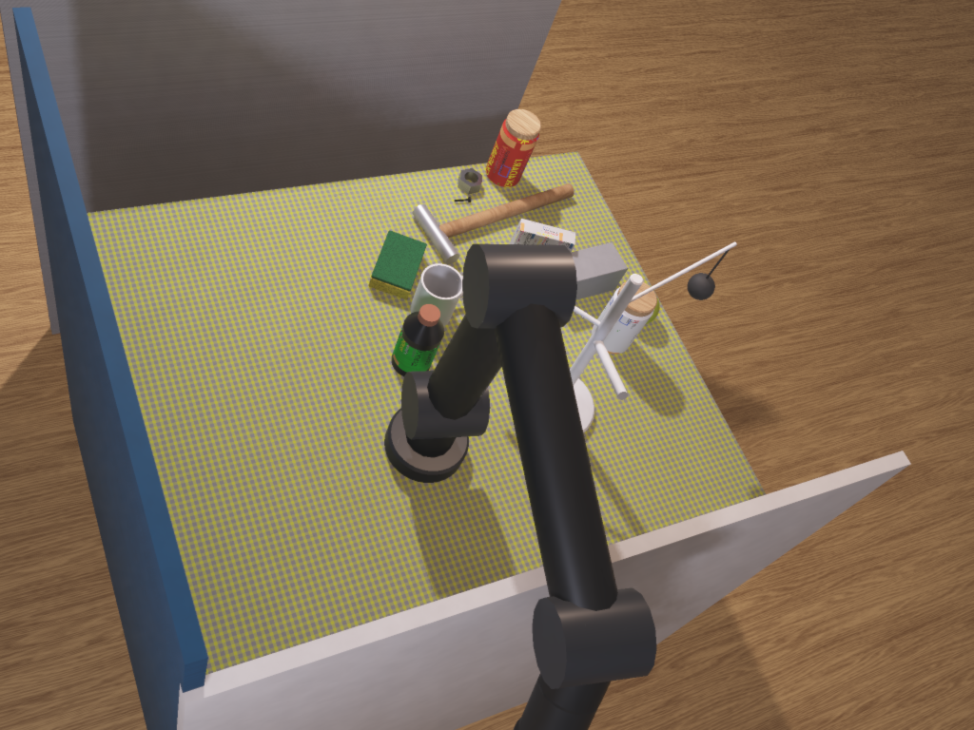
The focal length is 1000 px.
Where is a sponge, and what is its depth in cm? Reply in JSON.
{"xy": [398, 264], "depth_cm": 158.3}
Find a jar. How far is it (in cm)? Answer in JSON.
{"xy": [513, 147], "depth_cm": 168.9}
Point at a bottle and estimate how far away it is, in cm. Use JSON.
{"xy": [418, 340], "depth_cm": 143.6}
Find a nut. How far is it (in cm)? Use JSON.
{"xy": [472, 177], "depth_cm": 175.6}
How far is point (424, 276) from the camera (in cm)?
154.1
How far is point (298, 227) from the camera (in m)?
1.607
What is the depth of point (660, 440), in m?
1.581
